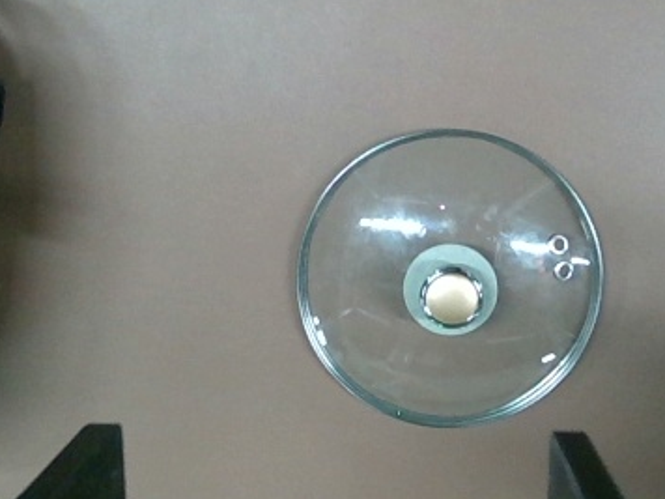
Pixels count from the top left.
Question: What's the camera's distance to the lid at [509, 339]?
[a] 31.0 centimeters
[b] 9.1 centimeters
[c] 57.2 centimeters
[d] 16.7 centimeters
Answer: c

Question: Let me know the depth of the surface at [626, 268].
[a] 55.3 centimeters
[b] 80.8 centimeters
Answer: a

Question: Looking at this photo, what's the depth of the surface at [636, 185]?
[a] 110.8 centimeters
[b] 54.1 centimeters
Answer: b

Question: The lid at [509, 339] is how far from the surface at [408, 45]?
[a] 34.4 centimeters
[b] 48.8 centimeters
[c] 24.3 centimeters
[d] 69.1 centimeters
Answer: c

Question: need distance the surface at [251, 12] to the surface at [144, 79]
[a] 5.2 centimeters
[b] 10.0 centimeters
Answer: b

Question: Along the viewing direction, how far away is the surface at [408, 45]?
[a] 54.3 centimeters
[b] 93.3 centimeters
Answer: a

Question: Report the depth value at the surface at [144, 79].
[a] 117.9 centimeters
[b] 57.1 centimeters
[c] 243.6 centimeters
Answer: b

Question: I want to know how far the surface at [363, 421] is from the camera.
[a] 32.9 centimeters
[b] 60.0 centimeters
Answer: b

